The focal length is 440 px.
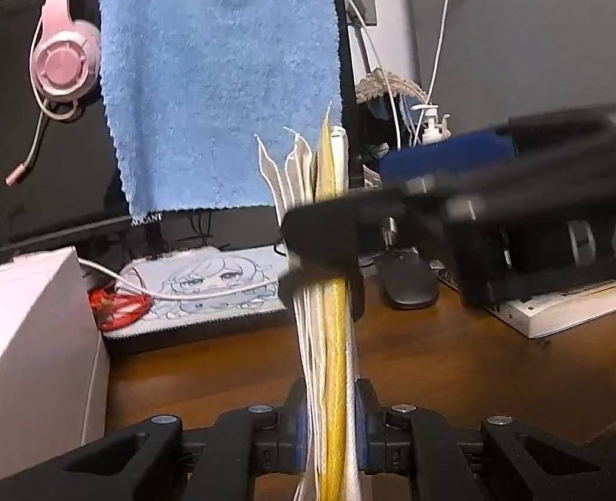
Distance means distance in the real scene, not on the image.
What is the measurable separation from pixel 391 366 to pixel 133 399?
0.21m

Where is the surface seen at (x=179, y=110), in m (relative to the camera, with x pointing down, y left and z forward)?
(-0.175, 0.161, 0.515)

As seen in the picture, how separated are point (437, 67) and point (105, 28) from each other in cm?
47.1

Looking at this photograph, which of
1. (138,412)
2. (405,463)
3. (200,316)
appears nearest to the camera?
(405,463)

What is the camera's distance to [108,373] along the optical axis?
1.147 feet

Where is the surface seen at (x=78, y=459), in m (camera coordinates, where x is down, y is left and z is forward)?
(0.039, 0.046, 0.070)

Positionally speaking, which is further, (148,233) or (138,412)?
(148,233)

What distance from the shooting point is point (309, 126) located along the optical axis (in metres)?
0.58

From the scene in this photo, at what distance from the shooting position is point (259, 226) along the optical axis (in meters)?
0.67

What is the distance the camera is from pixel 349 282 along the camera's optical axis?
5.59 inches

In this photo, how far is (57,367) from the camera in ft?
0.71

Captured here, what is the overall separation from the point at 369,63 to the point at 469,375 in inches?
23.42

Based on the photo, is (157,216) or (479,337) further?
(157,216)

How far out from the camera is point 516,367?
0.982 feet

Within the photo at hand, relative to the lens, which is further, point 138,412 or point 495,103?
point 495,103

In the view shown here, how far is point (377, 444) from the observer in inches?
3.54

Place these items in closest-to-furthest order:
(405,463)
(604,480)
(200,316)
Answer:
1. (604,480)
2. (405,463)
3. (200,316)

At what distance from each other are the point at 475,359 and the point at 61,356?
0.29 meters

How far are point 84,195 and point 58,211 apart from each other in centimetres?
4.2

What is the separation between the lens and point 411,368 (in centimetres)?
32.1

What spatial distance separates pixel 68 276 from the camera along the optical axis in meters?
0.30

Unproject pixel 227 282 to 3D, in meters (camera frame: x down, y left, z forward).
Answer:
(0.033, 0.084, 0.456)

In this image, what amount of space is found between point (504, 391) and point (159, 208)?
446 mm
